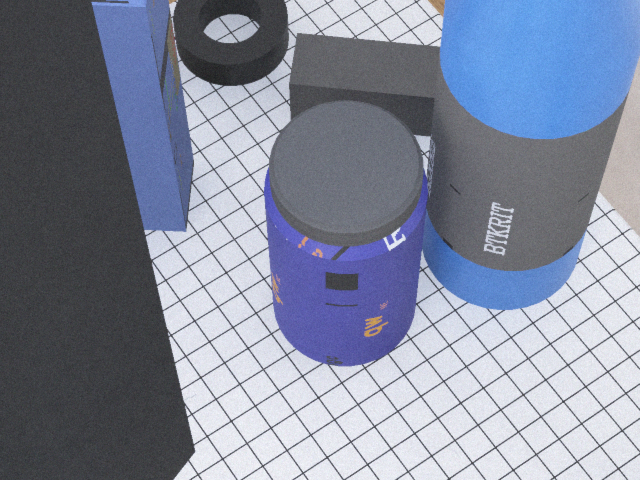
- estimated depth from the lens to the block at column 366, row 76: 72.7 centimetres
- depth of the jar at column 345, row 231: 58.1 centimetres
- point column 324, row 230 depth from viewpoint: 58.2 centimetres
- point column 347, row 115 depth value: 60.4 centimetres
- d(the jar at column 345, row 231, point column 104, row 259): 22.0 centimetres
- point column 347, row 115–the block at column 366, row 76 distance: 12.7 centimetres
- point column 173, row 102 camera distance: 66.0 centimetres
